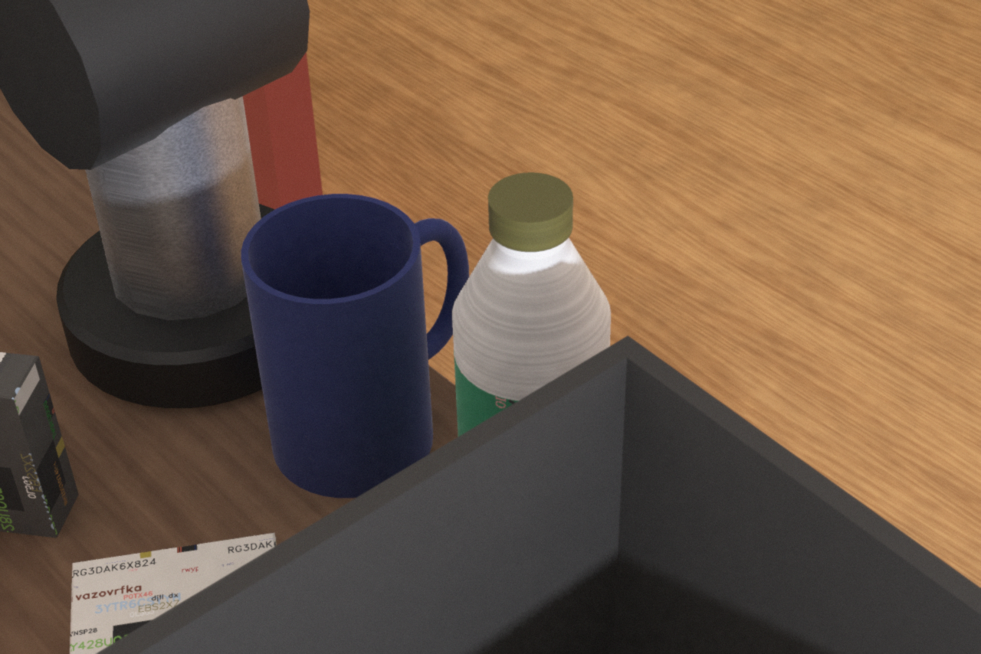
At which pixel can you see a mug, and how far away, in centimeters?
(348, 347), 61.9 centimeters

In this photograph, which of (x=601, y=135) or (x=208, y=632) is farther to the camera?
(x=601, y=135)

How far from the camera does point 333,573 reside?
44.4cm

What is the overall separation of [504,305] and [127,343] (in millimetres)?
228

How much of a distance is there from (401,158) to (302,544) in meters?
1.733

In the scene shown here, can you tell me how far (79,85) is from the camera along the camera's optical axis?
1.977 feet

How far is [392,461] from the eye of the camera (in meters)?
0.670

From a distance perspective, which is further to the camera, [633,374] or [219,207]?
[219,207]

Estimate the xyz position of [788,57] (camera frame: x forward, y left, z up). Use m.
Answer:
(2.316, -0.446, 0.403)

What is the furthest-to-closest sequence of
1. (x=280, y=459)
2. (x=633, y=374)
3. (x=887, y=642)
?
1. (x=280, y=459)
2. (x=633, y=374)
3. (x=887, y=642)

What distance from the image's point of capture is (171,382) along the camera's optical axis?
706 mm

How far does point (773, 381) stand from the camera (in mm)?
1782

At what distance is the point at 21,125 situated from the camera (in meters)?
0.907

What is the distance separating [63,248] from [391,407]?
0.259 metres

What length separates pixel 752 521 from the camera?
47.3cm

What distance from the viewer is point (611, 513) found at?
1.745 ft

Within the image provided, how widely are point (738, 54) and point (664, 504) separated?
6.241ft

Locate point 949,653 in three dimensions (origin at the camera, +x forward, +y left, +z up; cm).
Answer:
(42.6, -12.7, -9.0)
